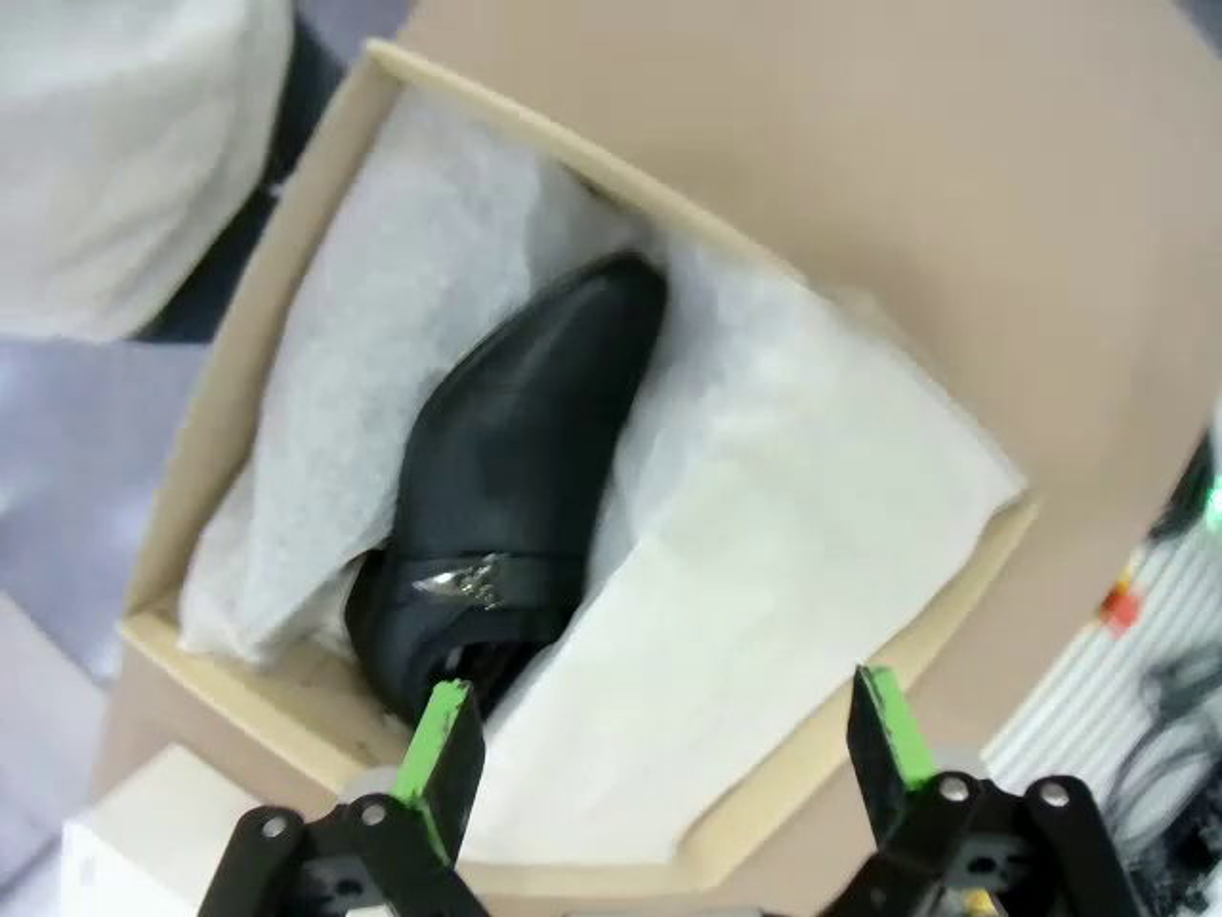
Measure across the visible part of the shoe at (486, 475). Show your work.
Actual span ≈ 9.3 cm
Edge pixels: (408, 446), (596, 516)
Apparent span = √((596 - 408)² + (516 - 446)²) = 201 px
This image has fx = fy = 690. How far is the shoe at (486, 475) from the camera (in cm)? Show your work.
Depth = focal length · actual span / apparent span = 690 · 9.3 / 201 = 31.9 cm
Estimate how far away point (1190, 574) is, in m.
0.514
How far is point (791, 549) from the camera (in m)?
0.317
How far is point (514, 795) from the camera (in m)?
0.329
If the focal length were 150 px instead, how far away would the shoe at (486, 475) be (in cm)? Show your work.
Depth = focal length · actual span / apparent span = 150 · 9.3 / 201 = 6.9 cm
